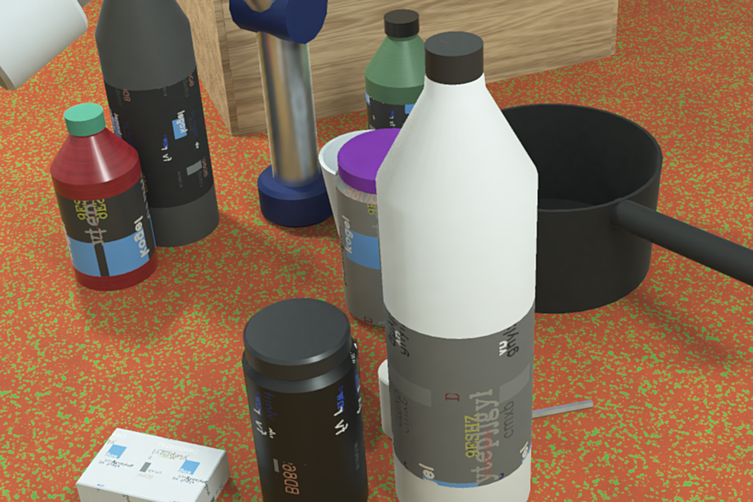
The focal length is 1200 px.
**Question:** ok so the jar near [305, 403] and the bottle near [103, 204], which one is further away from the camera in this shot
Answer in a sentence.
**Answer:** I think the bottle.

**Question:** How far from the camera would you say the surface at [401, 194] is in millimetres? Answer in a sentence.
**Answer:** It's 628mm away.

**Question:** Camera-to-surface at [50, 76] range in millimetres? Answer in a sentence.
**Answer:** It's about 1329mm away.

